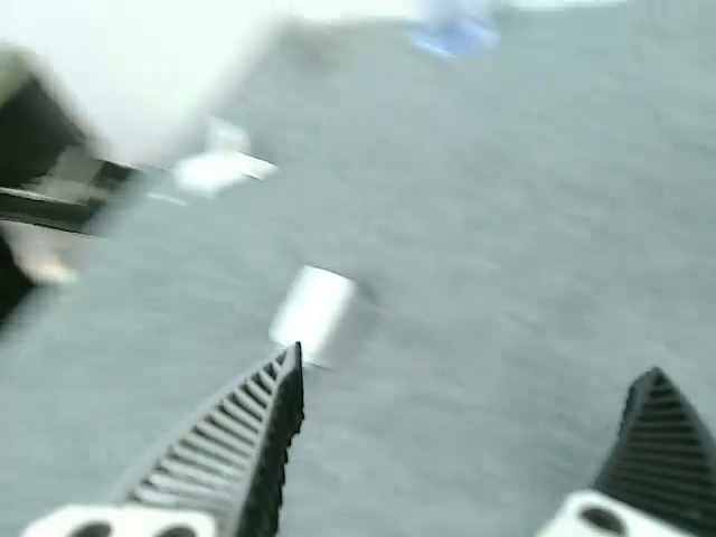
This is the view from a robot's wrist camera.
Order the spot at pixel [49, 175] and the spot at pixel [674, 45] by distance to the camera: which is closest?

the spot at pixel [674, 45]

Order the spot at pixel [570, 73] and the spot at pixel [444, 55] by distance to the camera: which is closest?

the spot at pixel [570, 73]

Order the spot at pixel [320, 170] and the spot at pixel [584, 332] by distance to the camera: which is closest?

the spot at pixel [584, 332]

